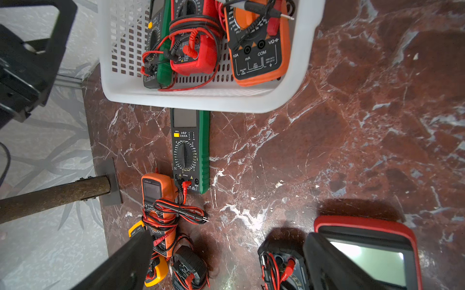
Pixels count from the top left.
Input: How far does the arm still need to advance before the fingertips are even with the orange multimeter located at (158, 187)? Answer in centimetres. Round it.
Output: 21 centimetres
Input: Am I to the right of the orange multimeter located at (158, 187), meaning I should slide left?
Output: Yes
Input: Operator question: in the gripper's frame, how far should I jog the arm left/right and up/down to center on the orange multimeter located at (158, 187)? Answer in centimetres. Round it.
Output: Left: 14 centimetres, down: 14 centimetres
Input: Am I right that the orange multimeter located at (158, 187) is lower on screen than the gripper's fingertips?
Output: No
